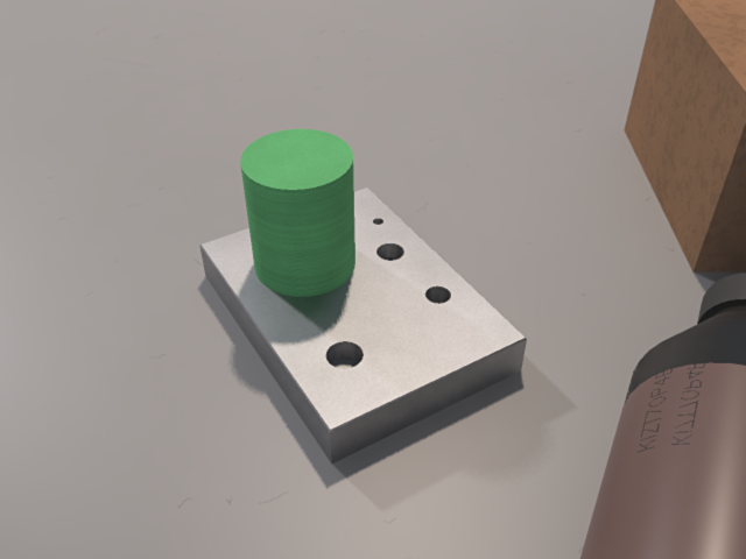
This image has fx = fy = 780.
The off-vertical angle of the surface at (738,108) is 0 degrees.
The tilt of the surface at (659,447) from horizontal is 42 degrees.
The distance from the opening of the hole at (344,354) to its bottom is 0.7 cm.
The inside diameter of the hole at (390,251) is 1.0 cm.
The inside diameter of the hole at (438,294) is 0.9 cm.
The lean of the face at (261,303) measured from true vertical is 90 degrees.
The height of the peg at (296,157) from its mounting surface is 4.5 cm.
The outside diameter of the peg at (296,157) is 3.7 cm.
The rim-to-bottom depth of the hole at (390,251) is 0.7 cm.
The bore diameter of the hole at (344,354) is 1.2 cm.
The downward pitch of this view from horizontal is 41 degrees.
